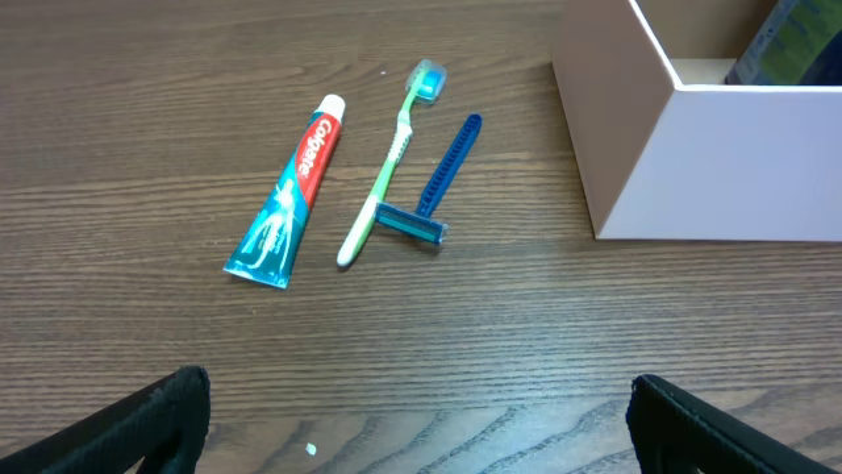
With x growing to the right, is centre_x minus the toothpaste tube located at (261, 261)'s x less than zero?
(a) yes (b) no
b

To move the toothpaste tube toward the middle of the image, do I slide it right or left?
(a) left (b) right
b

